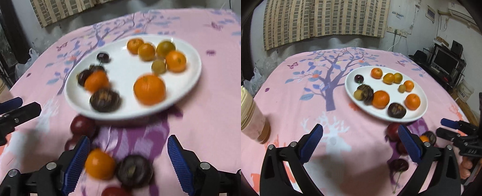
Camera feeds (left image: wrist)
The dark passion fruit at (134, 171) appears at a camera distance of 5 in.
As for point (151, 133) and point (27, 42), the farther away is point (27, 42).
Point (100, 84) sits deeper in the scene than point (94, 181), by 3 in.
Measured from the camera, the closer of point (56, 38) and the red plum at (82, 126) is the red plum at (82, 126).
